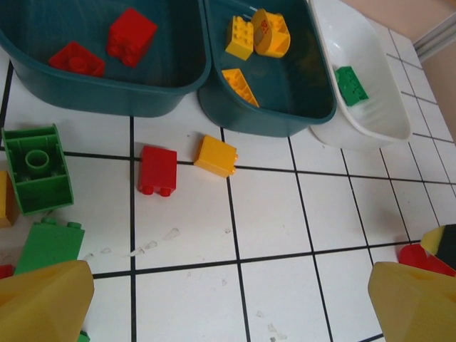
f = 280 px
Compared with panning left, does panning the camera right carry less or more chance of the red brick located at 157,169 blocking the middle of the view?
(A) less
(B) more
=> A
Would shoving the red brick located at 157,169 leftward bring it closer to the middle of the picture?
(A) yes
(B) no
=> B
